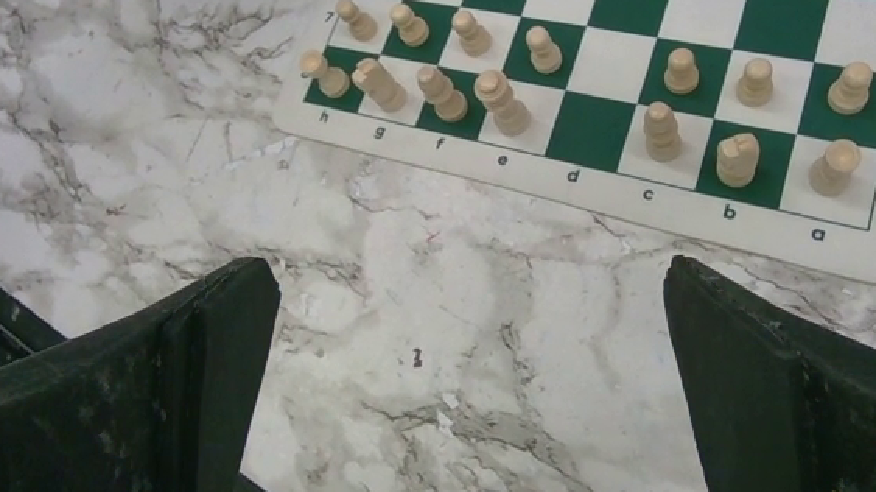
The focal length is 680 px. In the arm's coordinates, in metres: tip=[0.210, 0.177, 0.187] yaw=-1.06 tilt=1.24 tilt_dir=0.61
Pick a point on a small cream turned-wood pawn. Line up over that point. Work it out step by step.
Small cream turned-wood pawn: at (333, 81)
Spot straight below the gripper: (587, 356)
Offset right in the image ~ -0.133 m
Offset up in the image ~ 0.154 m
Image right, in the arm's axes = (cos(yaw), sin(yaw)) = (cos(-1.06), sin(-1.06)) = (0.489, -0.872)
Image up, in the arm's axes = (-sin(yaw), cos(yaw)) = (0.872, 0.489)
Move = offset right * image right + offset up * image up = -0.133 * (0.489, -0.872) + 0.154 * (0.872, 0.489) = (0.069, 0.191) m
Target = tip + move = (0.210, 0.177) + (0.069, 0.191) = (0.279, 0.368) m
Distance to move = sqrt(0.069**2 + 0.191**2) = 0.203 m
Lined up already (within 0.02 m)? 0.203 >= 0.02, so no
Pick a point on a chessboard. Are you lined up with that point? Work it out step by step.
Chessboard: at (635, 27)
Spot straight below the gripper: (587, 356)
Offset right in the image ~ 0.034 m
Offset up in the image ~ 0.161 m
Image right, in the arm's axes = (cos(yaw), sin(yaw)) = (cos(-1.06), sin(-1.06)) = (0.489, -0.872)
Image up, in the arm's axes = (-sin(yaw), cos(yaw)) = (0.872, 0.489)
Move = offset right * image right + offset up * image up = 0.034 * (0.489, -0.872) + 0.161 * (0.872, 0.489) = (0.157, 0.049) m
Target = tip + move = (0.210, 0.177) + (0.157, 0.049) = (0.367, 0.226) m
Distance to move = sqrt(0.157**2 + 0.049**2) = 0.164 m
Lined up (within 0.02 m)? 0.164 >= 0.02, so no
